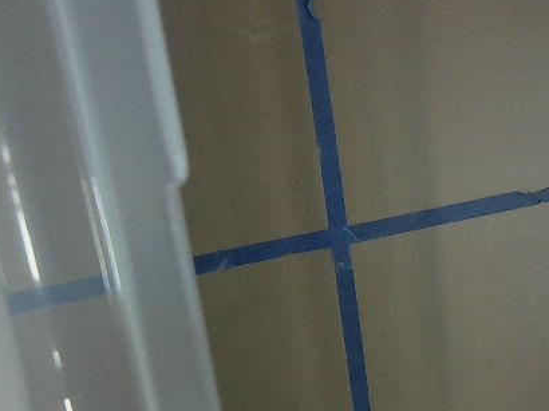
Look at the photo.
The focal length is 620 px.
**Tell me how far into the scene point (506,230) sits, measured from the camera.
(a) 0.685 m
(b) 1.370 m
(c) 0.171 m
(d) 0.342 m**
(d) 0.342 m

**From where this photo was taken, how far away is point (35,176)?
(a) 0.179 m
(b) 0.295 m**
(b) 0.295 m

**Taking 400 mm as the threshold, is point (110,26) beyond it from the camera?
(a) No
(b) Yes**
(a) No

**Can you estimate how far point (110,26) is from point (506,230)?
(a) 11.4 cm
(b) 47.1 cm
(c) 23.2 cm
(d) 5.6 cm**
(c) 23.2 cm

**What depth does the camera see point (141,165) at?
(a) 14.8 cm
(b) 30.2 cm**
(b) 30.2 cm

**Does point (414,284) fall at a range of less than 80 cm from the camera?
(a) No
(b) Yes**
(b) Yes

